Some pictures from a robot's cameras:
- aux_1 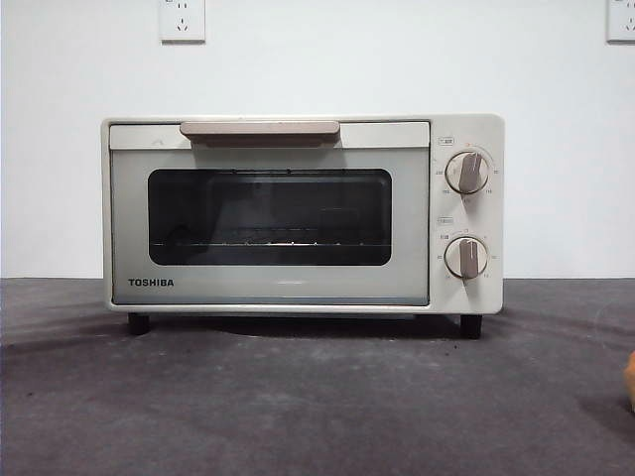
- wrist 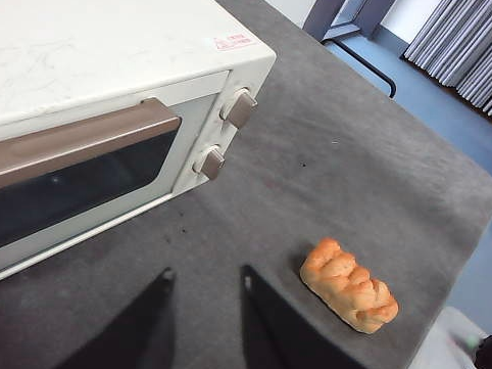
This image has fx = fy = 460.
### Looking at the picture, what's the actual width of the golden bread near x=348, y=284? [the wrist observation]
My estimate is 5.8 cm.

